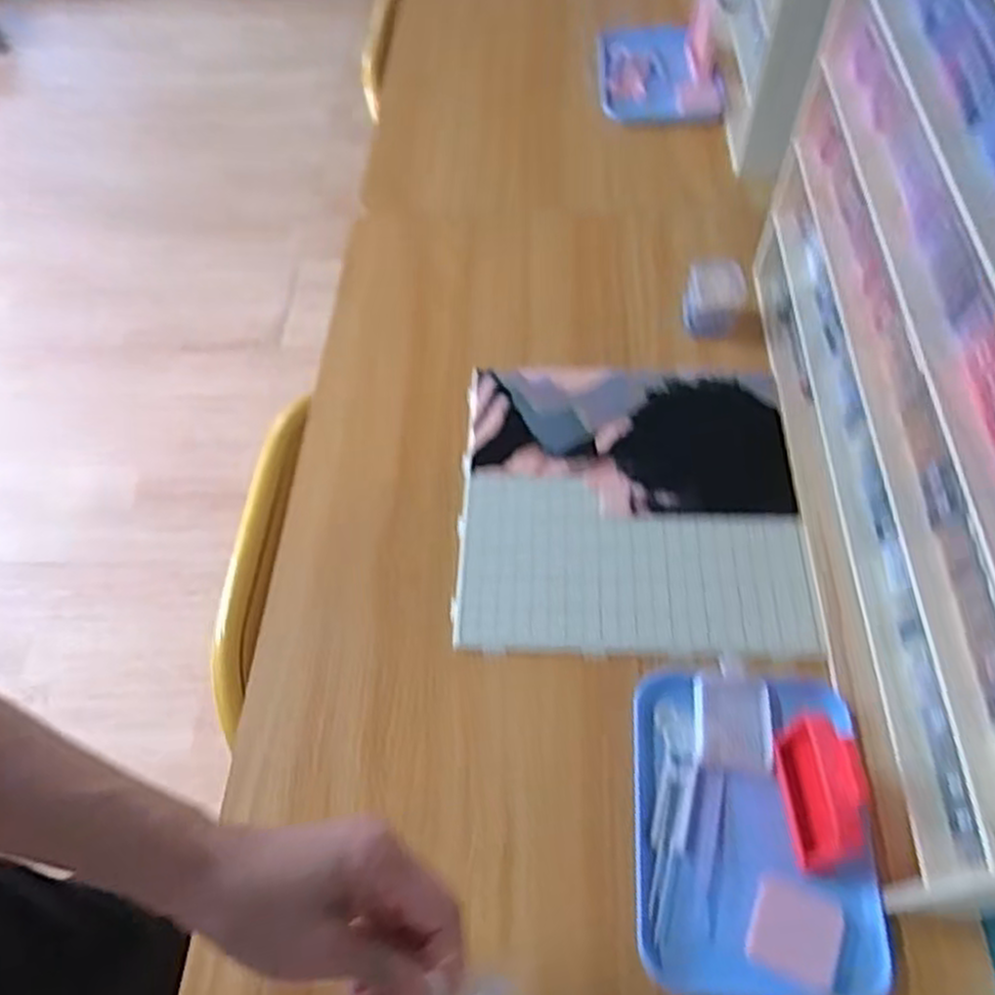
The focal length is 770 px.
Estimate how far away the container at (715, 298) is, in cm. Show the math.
Edges: (716, 258), (715, 338)
Real span ≈ 7.7 cm
Span in pixels = √((716 - 715)² + (338 - 258)²) = 80 px
Distance from the camera = focal length · real span / span in pixels = 770 · 7.7 / 80 = 74.1 cm
